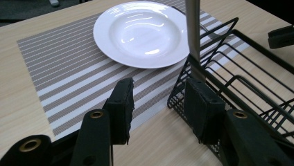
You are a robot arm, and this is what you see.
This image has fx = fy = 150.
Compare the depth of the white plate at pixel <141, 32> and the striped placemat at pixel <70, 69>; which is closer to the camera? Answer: That would be the striped placemat.
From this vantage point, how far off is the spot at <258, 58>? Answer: Maybe 34 centimetres.
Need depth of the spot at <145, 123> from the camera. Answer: Its depth is about 24 centimetres.
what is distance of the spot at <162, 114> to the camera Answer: The camera is 25 centimetres from the spot at <162, 114>.
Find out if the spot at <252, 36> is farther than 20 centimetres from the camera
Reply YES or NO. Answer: YES.
